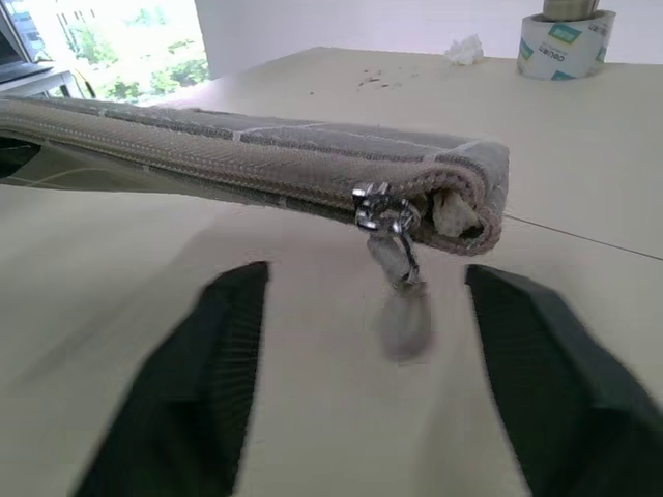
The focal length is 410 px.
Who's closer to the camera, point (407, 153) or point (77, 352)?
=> point (407, 153)
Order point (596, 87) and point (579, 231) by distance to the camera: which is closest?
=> point (579, 231)
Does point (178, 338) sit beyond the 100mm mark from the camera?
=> No
